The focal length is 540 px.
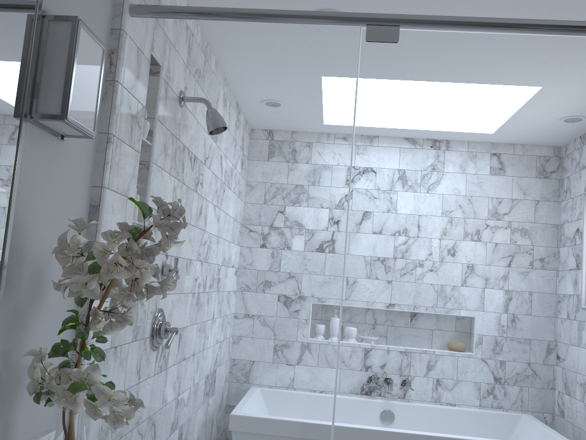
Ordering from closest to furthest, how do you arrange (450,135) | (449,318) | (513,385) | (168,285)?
1. (168,285)
2. (513,385)
3. (449,318)
4. (450,135)

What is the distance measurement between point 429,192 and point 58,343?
5557 millimetres

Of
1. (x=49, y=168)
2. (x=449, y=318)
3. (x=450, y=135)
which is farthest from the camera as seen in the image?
(x=450, y=135)

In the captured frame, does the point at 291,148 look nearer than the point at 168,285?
No

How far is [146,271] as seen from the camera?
111cm

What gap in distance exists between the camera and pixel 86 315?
1.27 metres

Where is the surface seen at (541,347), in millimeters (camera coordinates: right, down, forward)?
(2422, 1237, 5318)

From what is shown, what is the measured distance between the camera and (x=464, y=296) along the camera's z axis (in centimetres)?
564

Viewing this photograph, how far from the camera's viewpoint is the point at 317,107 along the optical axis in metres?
6.54

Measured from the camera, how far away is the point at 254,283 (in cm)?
609

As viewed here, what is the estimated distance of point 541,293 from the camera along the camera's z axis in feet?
18.3

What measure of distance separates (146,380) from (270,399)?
4.94ft

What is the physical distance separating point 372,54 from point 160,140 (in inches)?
97.4

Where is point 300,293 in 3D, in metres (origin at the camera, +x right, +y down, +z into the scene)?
(0.08, 0.80, 5.93)

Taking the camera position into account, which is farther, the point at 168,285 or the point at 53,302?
the point at 53,302

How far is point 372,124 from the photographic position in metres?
6.64

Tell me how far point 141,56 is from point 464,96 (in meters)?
3.78

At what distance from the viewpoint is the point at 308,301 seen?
19.2 ft

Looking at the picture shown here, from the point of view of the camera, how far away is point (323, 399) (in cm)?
524

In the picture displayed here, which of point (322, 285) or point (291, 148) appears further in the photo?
point (291, 148)

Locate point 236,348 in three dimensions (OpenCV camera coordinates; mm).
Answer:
(-603, 1363, 5759)

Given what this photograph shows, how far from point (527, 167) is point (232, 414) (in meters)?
4.27

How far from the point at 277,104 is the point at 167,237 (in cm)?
567
